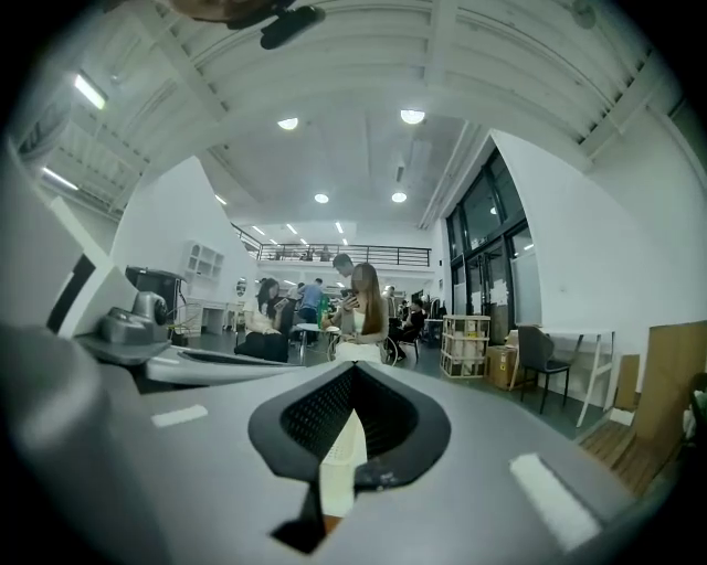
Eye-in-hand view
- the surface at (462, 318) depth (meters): 2.09
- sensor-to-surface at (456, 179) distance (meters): 3.85
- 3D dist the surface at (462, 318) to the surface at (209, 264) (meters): 5.06
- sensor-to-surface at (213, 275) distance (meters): 3.25
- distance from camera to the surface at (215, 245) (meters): 3.29
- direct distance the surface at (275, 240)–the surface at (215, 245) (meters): 4.31
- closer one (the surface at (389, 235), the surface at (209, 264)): surface at (209, 264)
